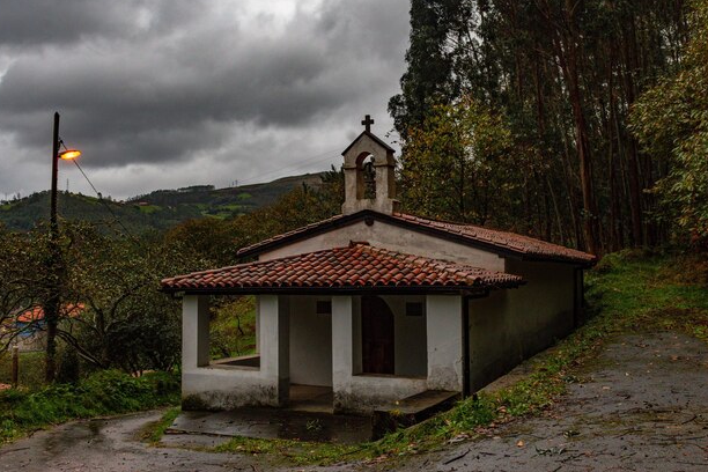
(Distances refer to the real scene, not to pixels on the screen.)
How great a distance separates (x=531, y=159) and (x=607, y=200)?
10414mm

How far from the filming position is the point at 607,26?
2485cm

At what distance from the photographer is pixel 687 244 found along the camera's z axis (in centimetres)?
2556

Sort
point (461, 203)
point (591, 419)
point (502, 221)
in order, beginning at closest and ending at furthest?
point (591, 419) < point (461, 203) < point (502, 221)

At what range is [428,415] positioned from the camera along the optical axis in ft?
30.3

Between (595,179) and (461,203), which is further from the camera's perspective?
(595,179)

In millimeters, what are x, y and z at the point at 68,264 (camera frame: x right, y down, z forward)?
(-6615, 657, 14338)

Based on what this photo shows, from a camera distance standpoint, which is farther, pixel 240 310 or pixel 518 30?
pixel 240 310

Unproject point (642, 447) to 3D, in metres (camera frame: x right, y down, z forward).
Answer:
(2.76, 2.02, 5.92)

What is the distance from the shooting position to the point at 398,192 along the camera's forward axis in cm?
3218

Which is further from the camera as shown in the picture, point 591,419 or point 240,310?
point 240,310

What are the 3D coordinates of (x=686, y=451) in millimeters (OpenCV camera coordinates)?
(3053, 1980, 5677)

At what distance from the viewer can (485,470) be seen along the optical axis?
583cm

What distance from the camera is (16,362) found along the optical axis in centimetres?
1721

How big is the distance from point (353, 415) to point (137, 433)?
154 inches

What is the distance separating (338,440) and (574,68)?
20.0m

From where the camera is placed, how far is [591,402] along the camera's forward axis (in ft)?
27.5

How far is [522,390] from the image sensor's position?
9.24 metres

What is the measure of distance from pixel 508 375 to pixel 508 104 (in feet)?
82.9

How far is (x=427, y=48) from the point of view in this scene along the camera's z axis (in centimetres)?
3469

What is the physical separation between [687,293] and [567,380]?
1229cm

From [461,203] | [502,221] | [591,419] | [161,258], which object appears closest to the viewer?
[591,419]

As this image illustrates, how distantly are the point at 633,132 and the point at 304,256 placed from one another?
42.9ft
